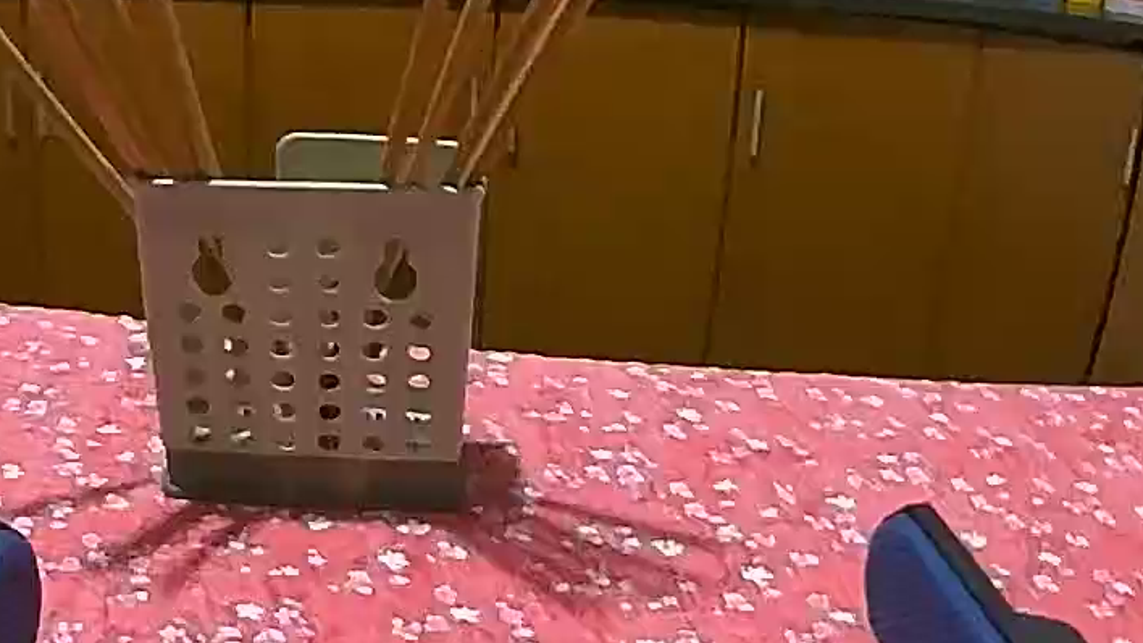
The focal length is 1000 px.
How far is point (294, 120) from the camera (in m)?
1.534
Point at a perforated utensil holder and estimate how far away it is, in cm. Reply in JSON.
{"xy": [309, 319], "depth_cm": 38.0}
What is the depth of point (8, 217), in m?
1.602
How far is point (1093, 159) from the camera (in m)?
1.502
